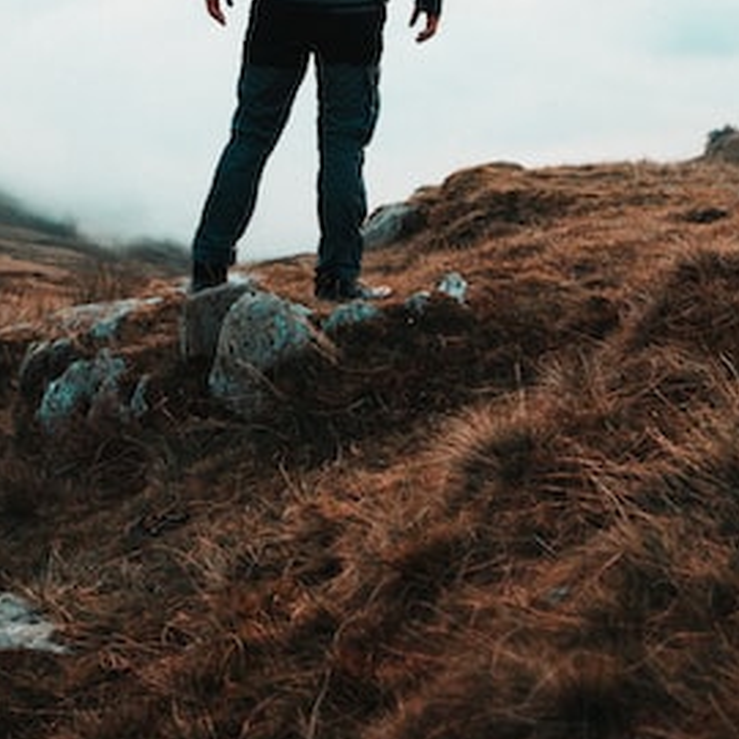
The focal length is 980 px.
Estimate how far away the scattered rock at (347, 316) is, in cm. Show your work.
Edge pixels: (321, 323), (378, 306)
Actual size ≈ 31.3 cm
Size in pixels = √((378 - 321)² + (323 - 306)²) = 59 px
Distance from the camera = focal length · actual size / size in pixels = 980 · 31.3 / 59 = 519.9 cm
